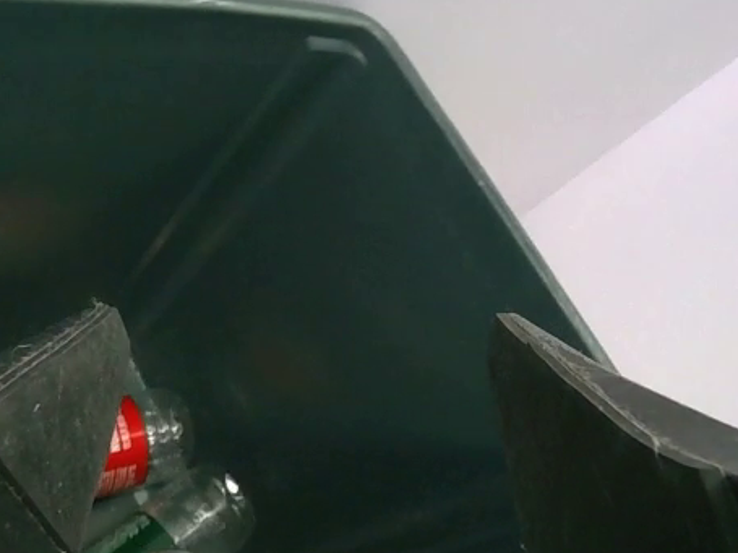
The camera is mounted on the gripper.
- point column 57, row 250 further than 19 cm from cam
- yes
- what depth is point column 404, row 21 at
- 40.3 cm
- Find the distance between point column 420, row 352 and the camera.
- 38.1 cm
